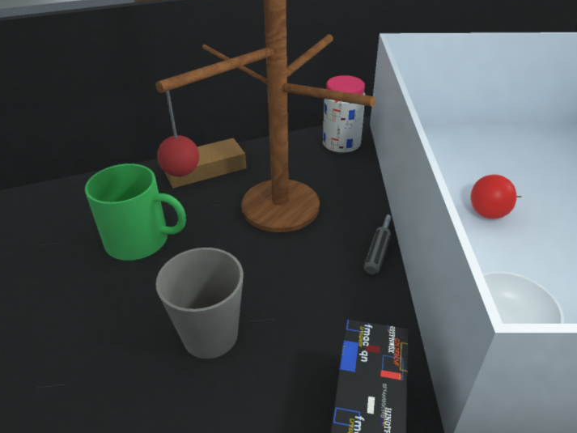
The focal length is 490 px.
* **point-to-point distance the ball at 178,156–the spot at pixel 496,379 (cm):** 34.8
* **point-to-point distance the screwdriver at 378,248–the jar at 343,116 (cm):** 26.0
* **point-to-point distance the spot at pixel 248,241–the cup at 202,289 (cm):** 13.6
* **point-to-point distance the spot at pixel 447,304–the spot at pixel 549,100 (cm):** 60.3
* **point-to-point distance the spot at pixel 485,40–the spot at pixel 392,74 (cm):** 22.5
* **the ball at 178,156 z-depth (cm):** 48.7
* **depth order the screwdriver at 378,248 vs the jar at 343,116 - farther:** jar
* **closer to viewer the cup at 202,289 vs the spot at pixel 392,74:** cup at 202,289
